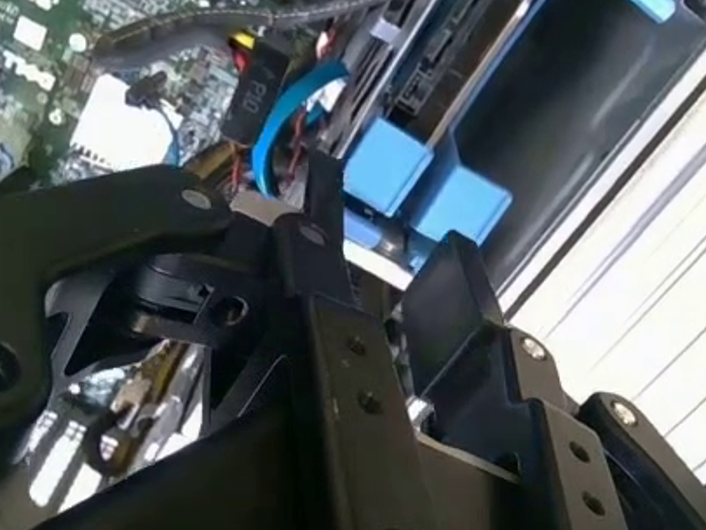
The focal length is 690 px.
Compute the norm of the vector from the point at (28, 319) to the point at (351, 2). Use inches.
6.5 inches
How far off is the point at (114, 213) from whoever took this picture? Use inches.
3.8 inches
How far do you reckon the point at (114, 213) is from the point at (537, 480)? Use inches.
2.6 inches
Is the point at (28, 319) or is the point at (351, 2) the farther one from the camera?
the point at (351, 2)
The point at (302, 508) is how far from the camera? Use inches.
2.9 inches
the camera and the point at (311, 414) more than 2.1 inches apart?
yes
